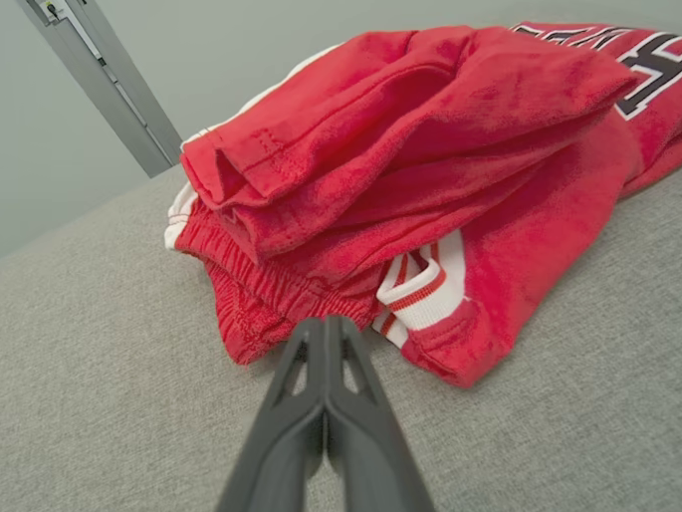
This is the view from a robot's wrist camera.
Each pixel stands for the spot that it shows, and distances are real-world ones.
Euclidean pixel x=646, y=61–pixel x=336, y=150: 144 mm.
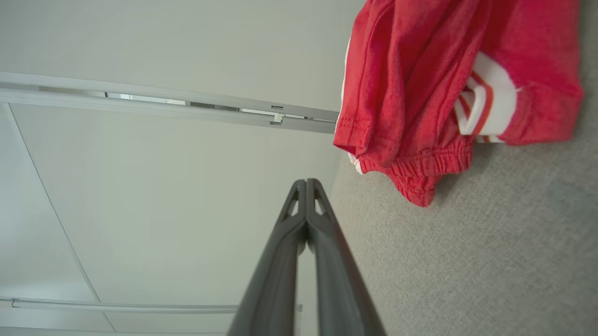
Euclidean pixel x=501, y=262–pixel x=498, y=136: 70 mm.
